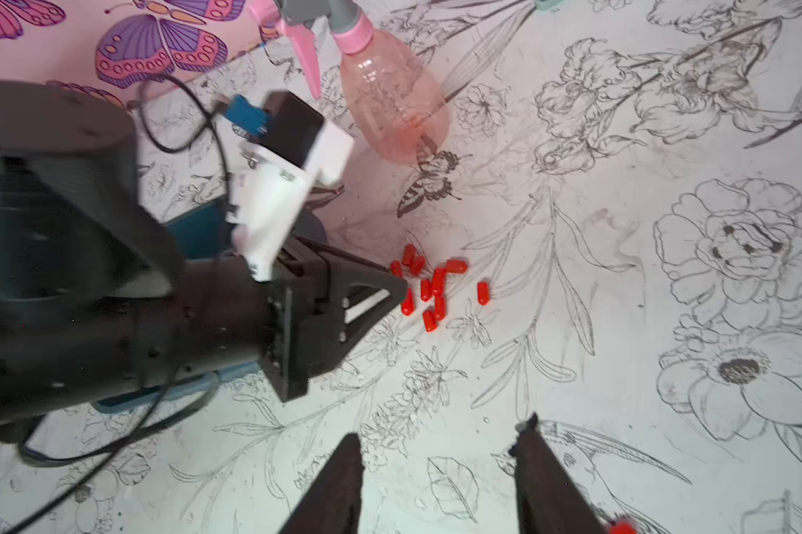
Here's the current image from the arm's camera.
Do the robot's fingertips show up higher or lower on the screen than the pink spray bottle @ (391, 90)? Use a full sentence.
In the picture, the robot's fingertips appear lower than the pink spray bottle @ (391, 90).

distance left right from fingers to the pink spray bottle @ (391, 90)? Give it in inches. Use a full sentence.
In the left-right direction, the pink spray bottle @ (391, 90) is displaced from the claw by 1.7 in left.

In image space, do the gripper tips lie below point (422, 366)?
Yes.

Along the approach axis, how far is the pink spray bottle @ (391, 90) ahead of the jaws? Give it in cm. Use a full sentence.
Projected onto the approach axis, the distance from the fingertips to the pink spray bottle @ (391, 90) comes to 26.9 cm.

